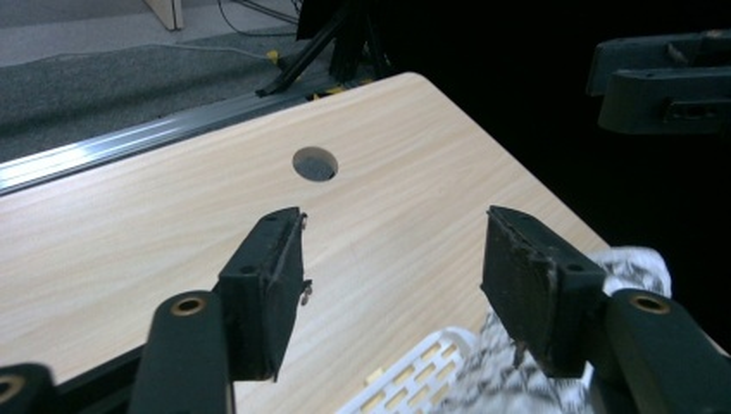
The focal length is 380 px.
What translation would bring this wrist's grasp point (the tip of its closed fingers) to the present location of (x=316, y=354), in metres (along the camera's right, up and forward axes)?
(-0.048, -0.106, 0.175)

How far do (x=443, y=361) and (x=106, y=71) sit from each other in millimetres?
1422

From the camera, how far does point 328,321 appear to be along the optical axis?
0.31 meters

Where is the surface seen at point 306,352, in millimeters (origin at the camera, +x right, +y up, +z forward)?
(-46, -112, 287)

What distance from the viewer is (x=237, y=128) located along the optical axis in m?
0.40

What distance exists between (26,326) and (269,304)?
0.28 m

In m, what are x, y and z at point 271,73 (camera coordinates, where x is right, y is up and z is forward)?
(-0.367, 0.522, 1.454)

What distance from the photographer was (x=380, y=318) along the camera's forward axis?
32.0 centimetres

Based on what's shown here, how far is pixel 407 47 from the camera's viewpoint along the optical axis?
1263 millimetres

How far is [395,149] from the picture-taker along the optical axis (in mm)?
449

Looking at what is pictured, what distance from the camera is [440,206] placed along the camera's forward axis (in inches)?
16.31

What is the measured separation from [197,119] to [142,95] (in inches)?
7.85

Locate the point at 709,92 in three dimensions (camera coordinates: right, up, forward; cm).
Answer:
(12.4, 4.1, 13.4)

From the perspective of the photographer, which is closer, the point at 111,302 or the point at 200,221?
the point at 111,302

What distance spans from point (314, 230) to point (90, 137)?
3.495ft

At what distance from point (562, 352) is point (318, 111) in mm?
417

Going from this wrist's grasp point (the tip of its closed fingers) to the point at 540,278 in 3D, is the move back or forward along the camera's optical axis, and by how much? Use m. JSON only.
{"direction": "back", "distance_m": 0.039}

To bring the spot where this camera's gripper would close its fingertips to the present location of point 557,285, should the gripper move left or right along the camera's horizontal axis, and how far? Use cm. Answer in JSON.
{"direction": "right", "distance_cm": 2.6}

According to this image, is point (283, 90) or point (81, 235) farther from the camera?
point (283, 90)

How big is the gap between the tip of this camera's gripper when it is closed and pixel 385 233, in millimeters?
261

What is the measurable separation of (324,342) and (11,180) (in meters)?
1.09

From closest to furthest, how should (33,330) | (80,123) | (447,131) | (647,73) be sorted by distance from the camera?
(647,73) < (33,330) < (447,131) < (80,123)

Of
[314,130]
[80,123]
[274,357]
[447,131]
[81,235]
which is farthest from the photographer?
[80,123]

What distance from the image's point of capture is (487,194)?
446mm

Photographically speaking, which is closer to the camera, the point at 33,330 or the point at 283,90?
the point at 33,330

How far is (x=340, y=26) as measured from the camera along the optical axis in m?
1.31

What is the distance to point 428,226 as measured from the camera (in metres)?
0.39
